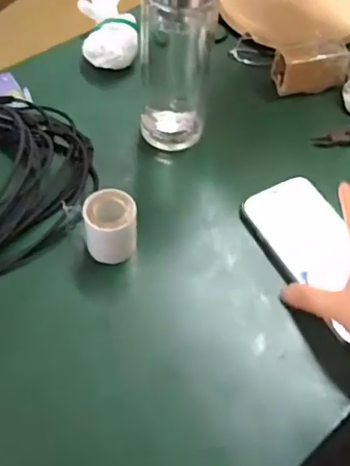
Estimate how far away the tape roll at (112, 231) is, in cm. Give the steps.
Edges: (110, 188), (110, 265)
Real size ~ 6.7 cm
Apparent size = 265 - 188 = 77 px
Focal length ~ 580 px
Distance = focal length * real size / apparent size = 580 * 6.7 / 77 = 50.5 cm
